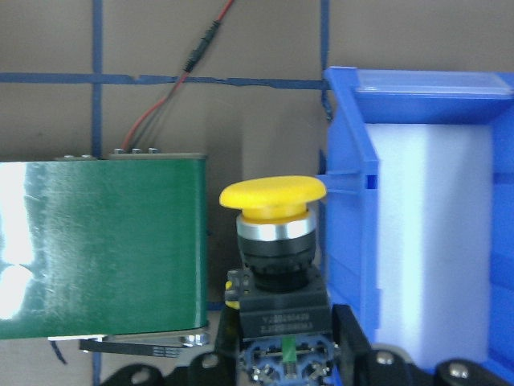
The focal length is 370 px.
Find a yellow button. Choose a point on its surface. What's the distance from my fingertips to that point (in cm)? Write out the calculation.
Where the fingertips would meet: at (286, 327), depth: about 16.0 cm
Yellow button: at (271, 199), depth: about 13.0 cm
Ahead = object depth - fingertip depth = 13.0 - 16.0 = -3.0 cm
Right of the fingertips: about -0.7 cm
Down from the fingertips: about -5.6 cm
Distance = sqrt(ahead^2 + right^2 + down^2) = sqrt((-3.0)^2 + (-0.7)^2 + (-5.6)^2) = 6.4 cm
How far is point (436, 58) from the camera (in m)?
0.414
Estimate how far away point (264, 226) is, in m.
0.132
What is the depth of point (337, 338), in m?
0.140
